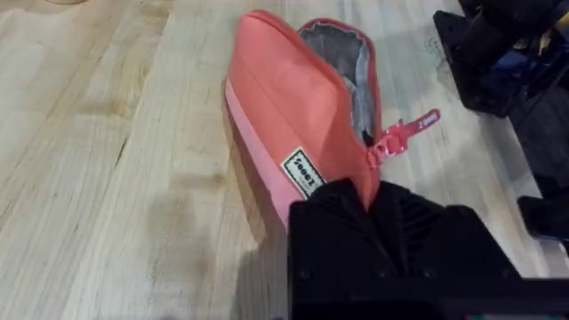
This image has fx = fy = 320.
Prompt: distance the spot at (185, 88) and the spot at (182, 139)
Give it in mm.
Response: 62 millimeters.

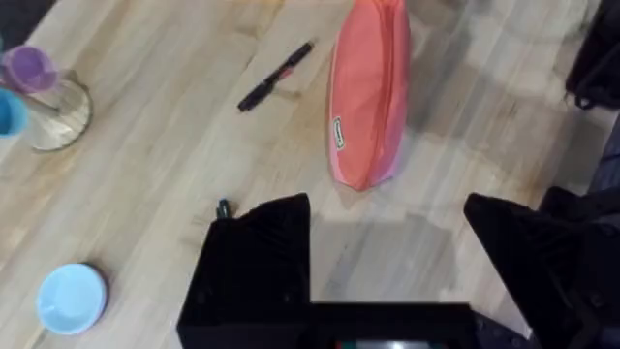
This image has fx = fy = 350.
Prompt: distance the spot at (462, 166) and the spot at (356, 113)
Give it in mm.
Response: 155 millimeters.

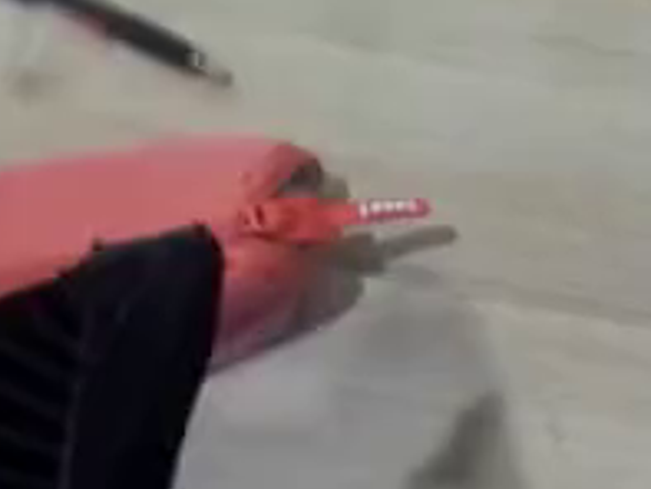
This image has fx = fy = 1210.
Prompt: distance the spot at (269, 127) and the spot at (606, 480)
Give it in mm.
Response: 188 millimeters.

